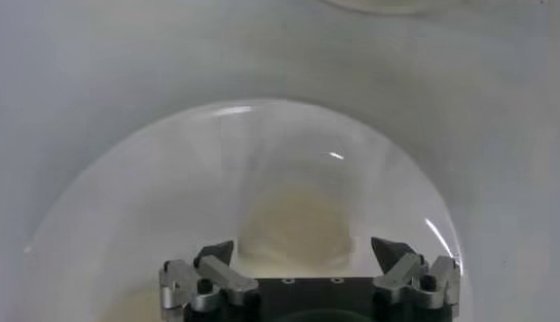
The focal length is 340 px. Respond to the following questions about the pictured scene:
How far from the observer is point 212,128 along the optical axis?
0.22 metres

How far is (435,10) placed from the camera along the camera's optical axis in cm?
26.9

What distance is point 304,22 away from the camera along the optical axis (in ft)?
0.82

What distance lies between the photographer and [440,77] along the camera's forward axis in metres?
0.27

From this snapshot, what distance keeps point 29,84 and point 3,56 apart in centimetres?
2.2

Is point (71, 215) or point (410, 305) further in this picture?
point (71, 215)

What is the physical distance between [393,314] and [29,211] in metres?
0.23

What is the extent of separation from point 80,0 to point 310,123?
0.17 meters

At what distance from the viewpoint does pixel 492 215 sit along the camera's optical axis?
0.916ft

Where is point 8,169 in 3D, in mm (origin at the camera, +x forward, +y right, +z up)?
(218, -172, -5)

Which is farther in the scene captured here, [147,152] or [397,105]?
[397,105]

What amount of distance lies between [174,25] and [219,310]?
187 mm

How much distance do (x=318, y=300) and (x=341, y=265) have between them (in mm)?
109

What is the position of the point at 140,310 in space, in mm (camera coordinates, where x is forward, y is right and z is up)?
(226, -94, -100)

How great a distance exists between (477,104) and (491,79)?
2.5 centimetres

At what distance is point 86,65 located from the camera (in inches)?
8.87

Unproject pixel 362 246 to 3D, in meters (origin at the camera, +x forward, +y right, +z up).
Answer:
(0.251, 0.062, -0.064)

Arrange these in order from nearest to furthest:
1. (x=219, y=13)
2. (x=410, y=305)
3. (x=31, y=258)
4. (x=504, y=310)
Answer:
(x=410, y=305), (x=31, y=258), (x=219, y=13), (x=504, y=310)

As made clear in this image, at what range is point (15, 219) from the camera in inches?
8.59

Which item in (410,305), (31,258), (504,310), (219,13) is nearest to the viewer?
(410,305)

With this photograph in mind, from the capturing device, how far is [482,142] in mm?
277

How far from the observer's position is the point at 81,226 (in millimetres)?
210

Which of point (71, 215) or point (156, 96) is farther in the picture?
point (156, 96)
